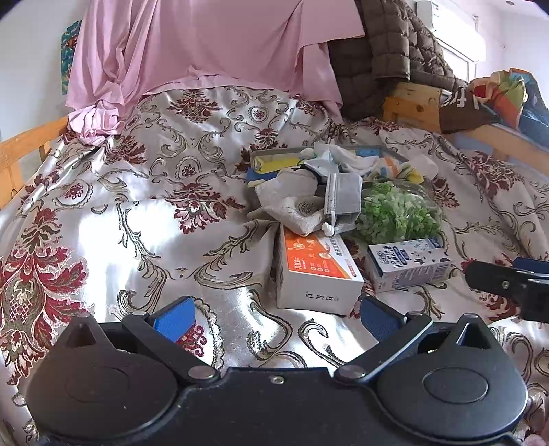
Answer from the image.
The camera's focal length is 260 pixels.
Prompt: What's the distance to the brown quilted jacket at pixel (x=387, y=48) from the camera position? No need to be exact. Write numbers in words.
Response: sixty-three centimetres

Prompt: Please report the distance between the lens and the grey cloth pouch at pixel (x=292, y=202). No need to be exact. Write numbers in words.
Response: thirty-three centimetres

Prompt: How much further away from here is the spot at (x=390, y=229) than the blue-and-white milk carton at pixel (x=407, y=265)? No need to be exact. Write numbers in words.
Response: five centimetres

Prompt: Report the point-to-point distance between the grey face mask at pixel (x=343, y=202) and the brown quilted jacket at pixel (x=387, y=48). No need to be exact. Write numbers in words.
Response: seventy-three centimetres

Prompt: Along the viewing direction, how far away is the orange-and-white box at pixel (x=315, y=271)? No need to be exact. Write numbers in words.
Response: twenty-three centimetres

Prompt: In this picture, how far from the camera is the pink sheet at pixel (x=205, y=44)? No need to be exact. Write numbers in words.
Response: eighty-one centimetres

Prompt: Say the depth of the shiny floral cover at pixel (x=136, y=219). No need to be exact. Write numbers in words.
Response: twenty-eight centimetres

